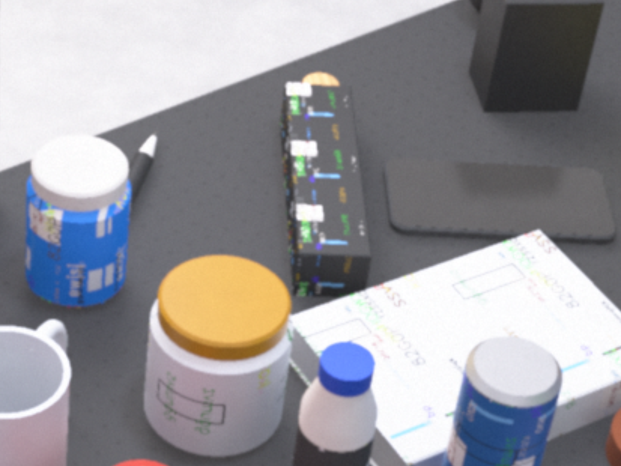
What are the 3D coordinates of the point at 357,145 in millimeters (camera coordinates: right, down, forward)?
(32, -60, 1336)

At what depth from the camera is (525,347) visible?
1063 mm

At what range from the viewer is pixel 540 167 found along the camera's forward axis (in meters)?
1.39

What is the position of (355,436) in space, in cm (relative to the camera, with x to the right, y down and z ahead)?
(2.5, 11.1, 107.1)

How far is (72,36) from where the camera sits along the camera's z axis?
256.8cm

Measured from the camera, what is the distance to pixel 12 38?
2.55 m

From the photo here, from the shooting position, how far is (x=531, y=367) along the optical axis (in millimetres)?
1052

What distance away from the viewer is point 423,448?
113.9 cm

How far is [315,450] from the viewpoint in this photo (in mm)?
1081

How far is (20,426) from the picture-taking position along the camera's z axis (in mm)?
1060

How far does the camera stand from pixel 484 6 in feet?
4.69
